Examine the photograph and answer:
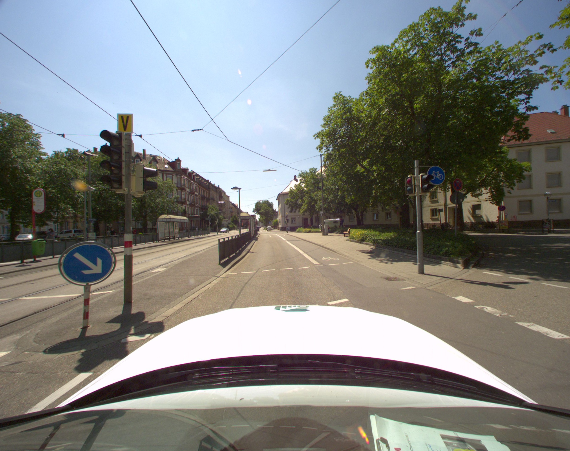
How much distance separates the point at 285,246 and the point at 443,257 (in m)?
10.2

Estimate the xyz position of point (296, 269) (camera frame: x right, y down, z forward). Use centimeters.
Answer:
(26, 162, 773)

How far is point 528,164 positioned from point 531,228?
7.66 m

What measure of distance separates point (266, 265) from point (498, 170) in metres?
27.3

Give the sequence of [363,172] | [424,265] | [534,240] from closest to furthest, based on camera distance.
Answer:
[424,265]
[363,172]
[534,240]

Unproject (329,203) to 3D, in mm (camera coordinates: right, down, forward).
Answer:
(5972, -2947, 31186)

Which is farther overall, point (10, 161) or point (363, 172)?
point (10, 161)

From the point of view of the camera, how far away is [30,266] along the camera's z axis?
869 centimetres

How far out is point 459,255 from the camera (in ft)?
25.5

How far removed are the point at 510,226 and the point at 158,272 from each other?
36.9 meters

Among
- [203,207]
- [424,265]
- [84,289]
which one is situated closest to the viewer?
[84,289]

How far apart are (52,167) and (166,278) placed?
24.3 metres

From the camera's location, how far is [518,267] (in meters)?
6.89

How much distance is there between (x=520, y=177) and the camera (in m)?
22.7

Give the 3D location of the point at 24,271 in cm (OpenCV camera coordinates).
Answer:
(-1015, 179, 819)

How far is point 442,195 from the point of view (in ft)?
115

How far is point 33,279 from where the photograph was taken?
22.6 feet

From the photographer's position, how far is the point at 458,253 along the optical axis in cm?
790

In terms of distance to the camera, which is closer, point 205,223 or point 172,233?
point 172,233

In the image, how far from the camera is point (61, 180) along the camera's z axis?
21.1m

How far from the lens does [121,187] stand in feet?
94.3

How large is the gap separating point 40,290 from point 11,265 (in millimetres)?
6997

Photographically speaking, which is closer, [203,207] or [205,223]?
[203,207]
